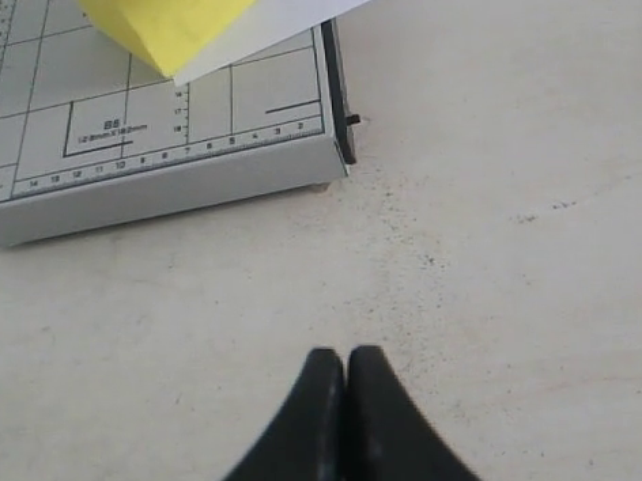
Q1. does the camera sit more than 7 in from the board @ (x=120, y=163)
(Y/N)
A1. Y

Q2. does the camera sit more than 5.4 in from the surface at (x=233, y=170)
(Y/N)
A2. Y

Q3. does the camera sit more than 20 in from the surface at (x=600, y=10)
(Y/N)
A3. N

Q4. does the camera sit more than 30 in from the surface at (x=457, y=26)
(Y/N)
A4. N

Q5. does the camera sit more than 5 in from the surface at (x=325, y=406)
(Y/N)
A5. N

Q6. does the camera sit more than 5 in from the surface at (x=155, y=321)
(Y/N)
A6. Y

